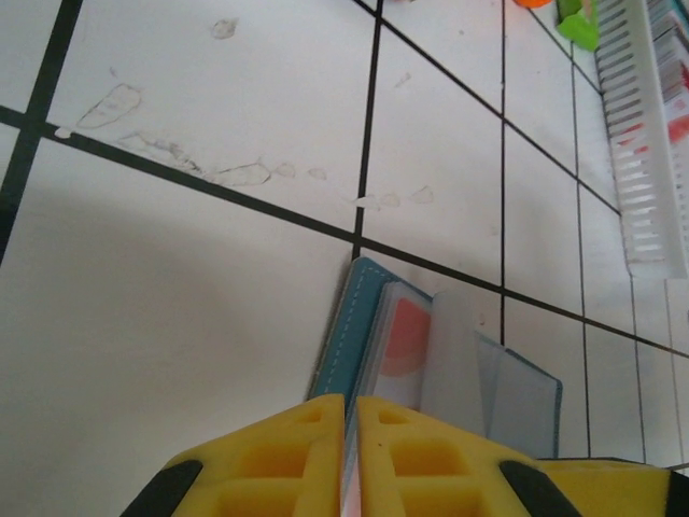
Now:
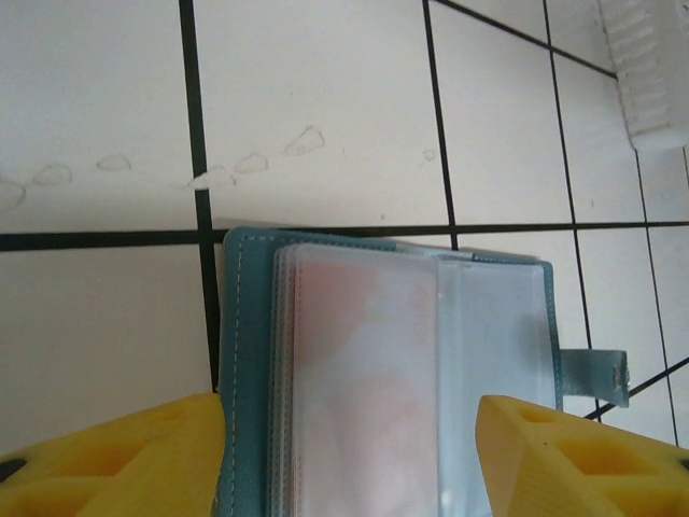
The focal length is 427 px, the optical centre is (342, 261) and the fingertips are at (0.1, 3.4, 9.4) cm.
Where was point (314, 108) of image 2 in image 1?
[431, 175]
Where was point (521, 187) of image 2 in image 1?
[549, 276]
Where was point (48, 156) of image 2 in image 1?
[286, 157]
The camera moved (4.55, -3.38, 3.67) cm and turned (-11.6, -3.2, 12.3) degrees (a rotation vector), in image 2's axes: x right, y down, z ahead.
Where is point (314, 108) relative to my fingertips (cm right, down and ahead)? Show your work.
Match in image 1: (431, 175)
Lens distortion: small
Corrected for the turn = (431, 175) rotated by (11.6, 3.2, -12.3) degrees = (431, 57)
Parallax in x = 431 - 314 = 117 px
Pixels from centre = 431 - 342 = 89 px
Depth = (focal length · move right - pixels from centre · move ahead) / parallax = (427 · 4.55 - 89 · 3.67) / 117 = (1942.85 - 326.63) / 117 = 1616.22 / 117 = 13.8 cm
Right of the camera = (x - centre x) · depth / focal length = (314 - 342) · 13.8 / 427 = -0.9 cm
Down from the camera = (y - centre y) · depth / focal length = (108 - 261) · 13.8 / 427 = -4.9 cm
Offset = (right, down, depth) - fingertips = (-0.9, -4.9, 13.8) - (0.1, 3.4, 9.4) = (-1.0, -8.3, 4.4) cm
Between the fingers? no
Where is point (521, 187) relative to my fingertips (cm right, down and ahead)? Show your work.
Match in image 1: (549, 276)
Lens distortion: small
Corrected for the turn = (549, 276) rotated by (11.6, 3.2, -12.3) degrees = (574, 139)
Parallax in x = 574 - 521 = 53 px
Pixels from centre = 574 - 342 = 232 px
Depth = (focal length · move right - pixels from centre · move ahead) / parallax = (427 · 4.55 - 232 · 3.67) / 53 = (1942.85 - 851.44) / 53 = 1091.41 / 53 = 20.6 cm
Right of the camera = (x - centre x) · depth / focal length = (521 - 342) · 20.6 / 427 = 8.6 cm
Down from the camera = (y - centre y) · depth / focal length = (187 - 261) · 20.6 / 427 = -3.6 cm
Offset = (right, down, depth) - fingertips = (8.6, -3.6, 20.6) - (0.1, 3.4, 9.4) = (8.5, -7.0, 11.2) cm
Between the fingers? no
